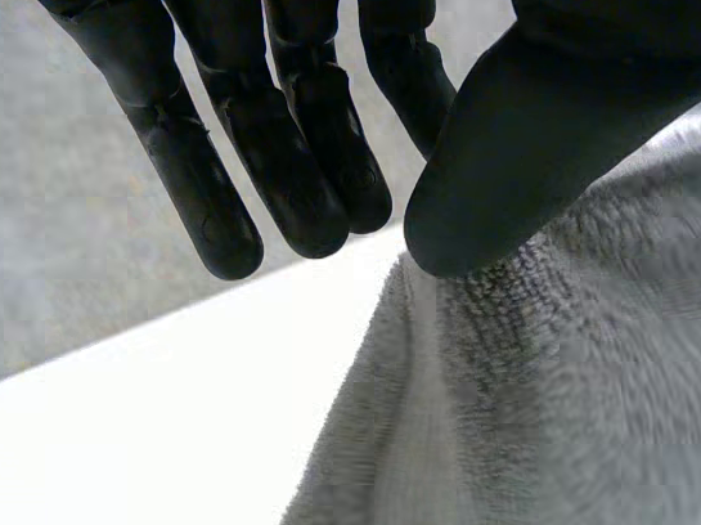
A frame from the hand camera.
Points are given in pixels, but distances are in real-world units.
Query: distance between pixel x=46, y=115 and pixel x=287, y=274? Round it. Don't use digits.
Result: thirteen inches
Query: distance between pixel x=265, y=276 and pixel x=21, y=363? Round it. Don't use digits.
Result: thirteen inches
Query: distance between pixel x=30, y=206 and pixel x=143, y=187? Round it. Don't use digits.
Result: five inches
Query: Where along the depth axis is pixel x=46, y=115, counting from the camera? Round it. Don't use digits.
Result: twenty-four inches
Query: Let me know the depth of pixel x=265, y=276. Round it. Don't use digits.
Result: twenty-nine inches
